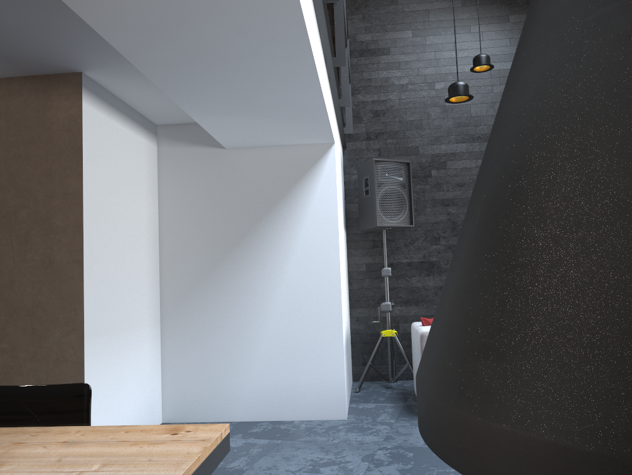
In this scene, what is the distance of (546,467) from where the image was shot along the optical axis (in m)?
0.62

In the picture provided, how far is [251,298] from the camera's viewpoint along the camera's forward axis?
458 centimetres

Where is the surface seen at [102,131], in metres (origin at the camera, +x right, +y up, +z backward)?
(-1.44, 0.71, -3.76)

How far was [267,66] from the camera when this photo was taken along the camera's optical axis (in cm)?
291

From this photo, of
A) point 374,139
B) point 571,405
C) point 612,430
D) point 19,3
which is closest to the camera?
point 612,430

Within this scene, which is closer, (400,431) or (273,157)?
(400,431)

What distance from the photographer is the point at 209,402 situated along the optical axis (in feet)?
14.9

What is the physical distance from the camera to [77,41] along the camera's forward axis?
309cm

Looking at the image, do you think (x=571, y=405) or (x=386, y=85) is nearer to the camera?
(x=571, y=405)

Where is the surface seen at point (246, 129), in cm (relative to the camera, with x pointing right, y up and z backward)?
(-51, 80, -409)

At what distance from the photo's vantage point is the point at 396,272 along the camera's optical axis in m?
6.08

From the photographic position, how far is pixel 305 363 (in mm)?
4503

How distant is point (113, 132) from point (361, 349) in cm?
347

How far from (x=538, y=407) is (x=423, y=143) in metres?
5.72

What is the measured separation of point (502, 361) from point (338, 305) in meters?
3.81

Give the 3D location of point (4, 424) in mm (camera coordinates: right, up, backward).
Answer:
(-989, -593, -1773)

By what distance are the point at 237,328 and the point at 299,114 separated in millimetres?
1856

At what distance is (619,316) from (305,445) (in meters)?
3.47

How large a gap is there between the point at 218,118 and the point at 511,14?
4.05 meters

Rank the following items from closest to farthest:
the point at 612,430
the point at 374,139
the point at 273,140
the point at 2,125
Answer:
1. the point at 612,430
2. the point at 2,125
3. the point at 273,140
4. the point at 374,139

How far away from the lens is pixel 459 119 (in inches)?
242

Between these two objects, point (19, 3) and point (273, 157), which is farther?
point (273, 157)

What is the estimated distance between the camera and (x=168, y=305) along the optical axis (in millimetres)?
4639
